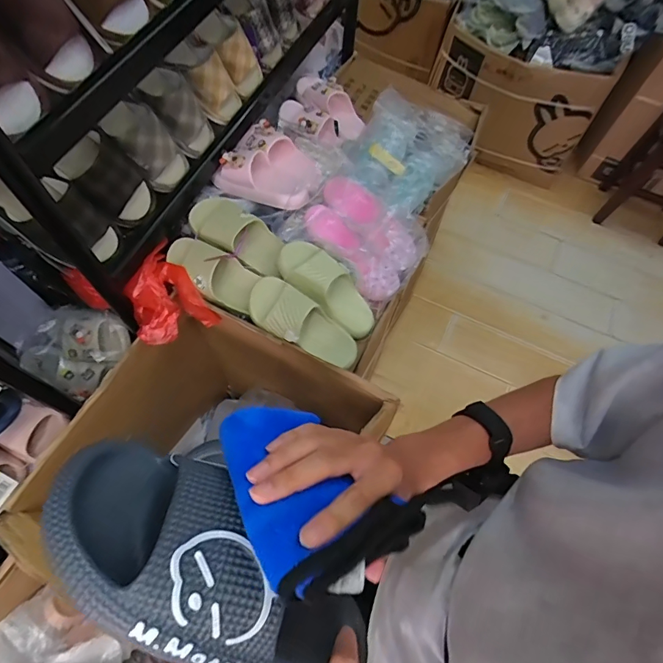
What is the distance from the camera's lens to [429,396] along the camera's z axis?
1.665 meters

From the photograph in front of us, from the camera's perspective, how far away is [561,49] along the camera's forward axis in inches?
62.16

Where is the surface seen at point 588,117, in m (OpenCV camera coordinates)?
(1.034, -0.858, 1.734)

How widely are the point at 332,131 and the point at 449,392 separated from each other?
1.047 meters

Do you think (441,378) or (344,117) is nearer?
(344,117)

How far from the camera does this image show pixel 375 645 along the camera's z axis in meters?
0.548

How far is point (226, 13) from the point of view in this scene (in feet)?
2.983

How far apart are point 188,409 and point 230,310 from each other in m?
0.600

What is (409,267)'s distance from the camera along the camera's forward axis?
0.925 meters

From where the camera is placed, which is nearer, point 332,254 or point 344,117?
point 332,254

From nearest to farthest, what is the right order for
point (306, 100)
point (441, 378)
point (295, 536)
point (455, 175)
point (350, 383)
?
point (295, 536)
point (350, 383)
point (455, 175)
point (306, 100)
point (441, 378)

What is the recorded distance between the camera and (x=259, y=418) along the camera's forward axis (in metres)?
0.333

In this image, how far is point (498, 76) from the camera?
5.673ft

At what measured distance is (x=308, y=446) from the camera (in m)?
0.301

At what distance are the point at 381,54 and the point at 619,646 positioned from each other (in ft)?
8.472

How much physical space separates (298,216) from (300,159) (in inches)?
6.02

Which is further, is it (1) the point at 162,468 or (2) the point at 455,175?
(2) the point at 455,175

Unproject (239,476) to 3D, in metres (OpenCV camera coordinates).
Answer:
(-0.062, 0.097, 0.282)

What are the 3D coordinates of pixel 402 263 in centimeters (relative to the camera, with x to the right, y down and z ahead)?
(15.4, -14.7, 92.5)

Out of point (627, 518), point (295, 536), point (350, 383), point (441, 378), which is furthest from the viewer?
point (441, 378)

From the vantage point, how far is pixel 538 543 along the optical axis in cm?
34.2

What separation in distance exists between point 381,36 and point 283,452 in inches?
96.39

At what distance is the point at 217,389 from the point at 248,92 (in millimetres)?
845
